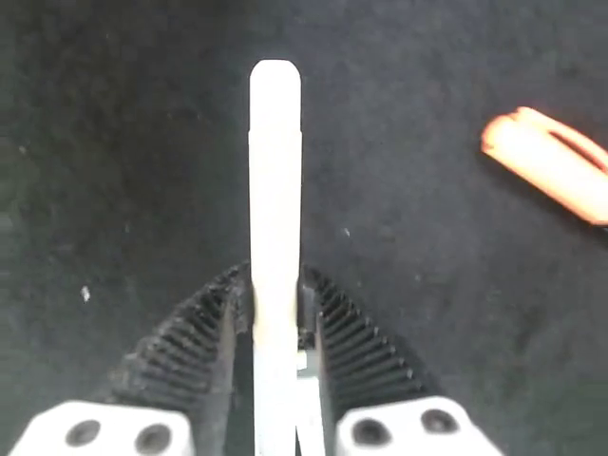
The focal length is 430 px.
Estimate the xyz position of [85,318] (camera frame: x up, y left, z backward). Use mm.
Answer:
(-33, 73, -148)

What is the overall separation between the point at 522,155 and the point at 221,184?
9.0 cm

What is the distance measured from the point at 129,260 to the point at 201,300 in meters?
0.042

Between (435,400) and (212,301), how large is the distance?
5.9 cm

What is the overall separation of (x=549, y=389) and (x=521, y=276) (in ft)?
0.160

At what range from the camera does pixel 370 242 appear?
14.1 cm

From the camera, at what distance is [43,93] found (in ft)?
0.410

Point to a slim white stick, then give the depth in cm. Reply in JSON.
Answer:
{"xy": [275, 171], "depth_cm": 11.6}

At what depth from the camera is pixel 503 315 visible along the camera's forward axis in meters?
0.149

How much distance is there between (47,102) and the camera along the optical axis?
12.6 cm

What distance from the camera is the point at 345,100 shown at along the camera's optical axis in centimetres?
12.6

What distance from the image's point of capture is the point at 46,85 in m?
0.124

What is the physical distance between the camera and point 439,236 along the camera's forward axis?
140 millimetres

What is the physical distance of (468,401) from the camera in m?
0.160

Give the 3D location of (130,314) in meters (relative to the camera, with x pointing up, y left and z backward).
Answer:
(-0.031, 0.058, -0.148)
